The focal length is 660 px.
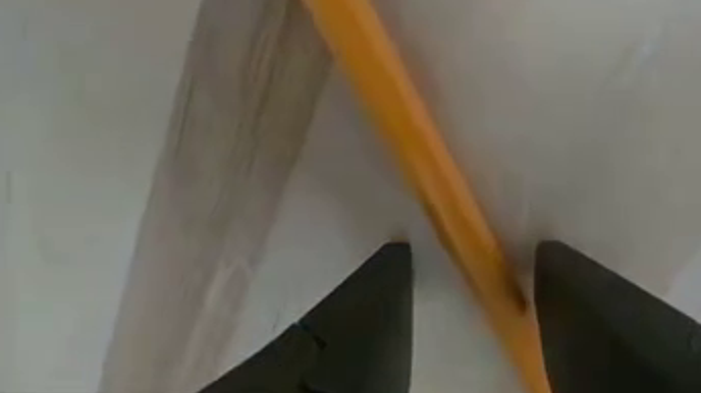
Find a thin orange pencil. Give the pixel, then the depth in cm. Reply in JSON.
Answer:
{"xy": [351, 23], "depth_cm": 8.2}

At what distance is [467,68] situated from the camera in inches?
3.43

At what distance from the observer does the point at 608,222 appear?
3.91 inches

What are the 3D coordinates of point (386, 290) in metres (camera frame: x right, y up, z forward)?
(0.005, -0.012, 0.085)

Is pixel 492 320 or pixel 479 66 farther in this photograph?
pixel 492 320

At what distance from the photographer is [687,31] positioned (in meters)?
0.084

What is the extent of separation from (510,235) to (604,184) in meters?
0.016

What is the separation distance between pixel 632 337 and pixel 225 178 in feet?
0.189

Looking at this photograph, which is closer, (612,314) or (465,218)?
(612,314)

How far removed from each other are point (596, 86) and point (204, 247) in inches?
2.42

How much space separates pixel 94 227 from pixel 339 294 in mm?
40

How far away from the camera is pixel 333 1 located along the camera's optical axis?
0.265 ft

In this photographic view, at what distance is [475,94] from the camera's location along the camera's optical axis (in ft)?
0.292

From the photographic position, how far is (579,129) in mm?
91

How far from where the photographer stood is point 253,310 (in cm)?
10.8

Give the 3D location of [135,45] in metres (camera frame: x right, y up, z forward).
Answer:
(-0.027, 0.019, 0.086)

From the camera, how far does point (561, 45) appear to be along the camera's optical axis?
0.280 ft
